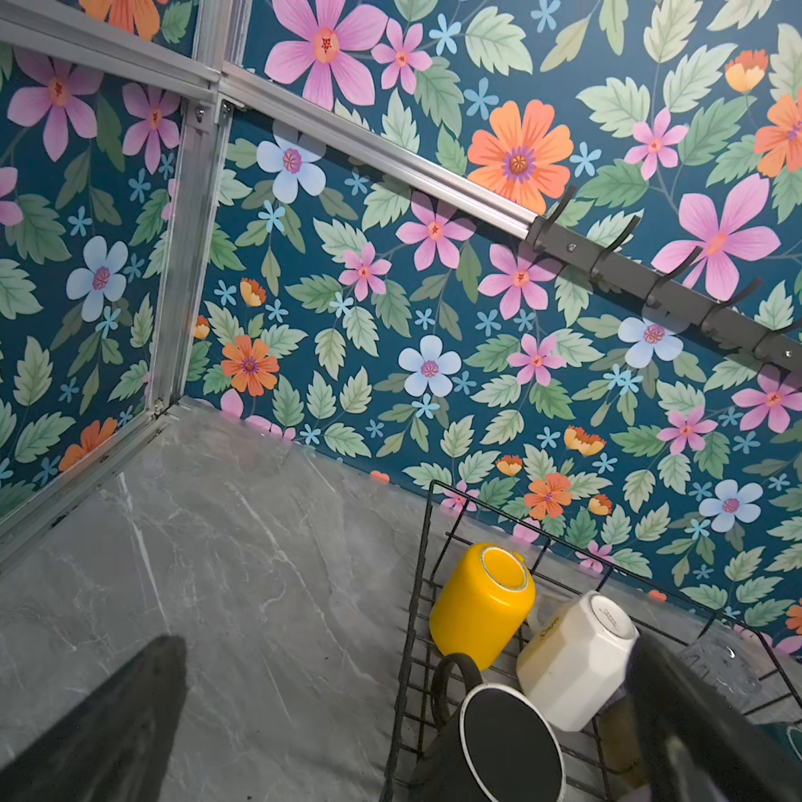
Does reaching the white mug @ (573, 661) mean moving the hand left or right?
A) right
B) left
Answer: A
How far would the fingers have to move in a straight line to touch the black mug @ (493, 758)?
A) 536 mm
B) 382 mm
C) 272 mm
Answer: C
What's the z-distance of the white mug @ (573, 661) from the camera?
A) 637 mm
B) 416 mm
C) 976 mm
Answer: B
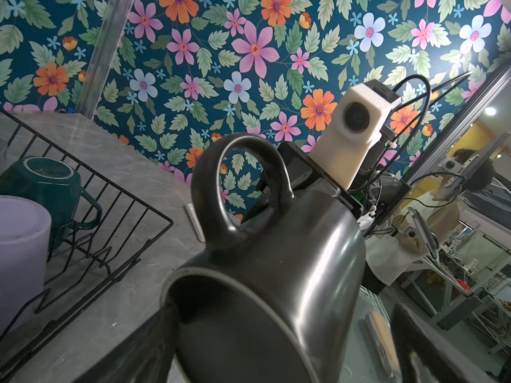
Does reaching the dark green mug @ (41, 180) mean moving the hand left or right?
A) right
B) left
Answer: B
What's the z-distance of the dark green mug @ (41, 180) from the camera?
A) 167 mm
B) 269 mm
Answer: B
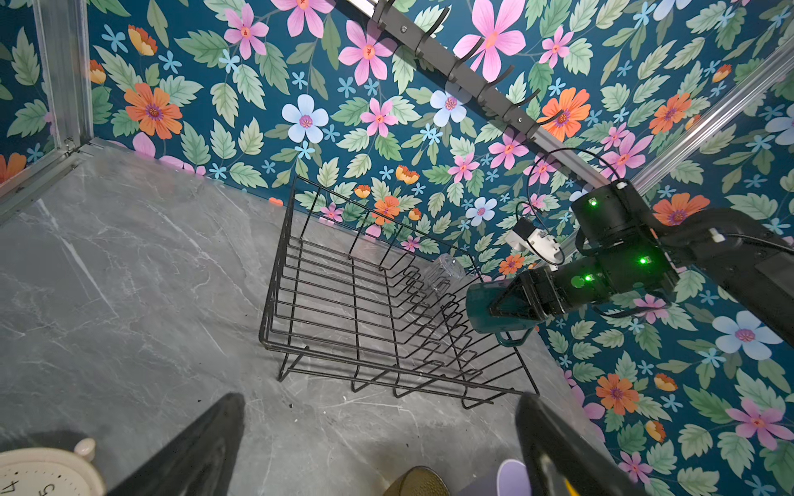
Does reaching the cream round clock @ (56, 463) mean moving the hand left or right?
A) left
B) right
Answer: A
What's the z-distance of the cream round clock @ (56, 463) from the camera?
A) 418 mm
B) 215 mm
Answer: B
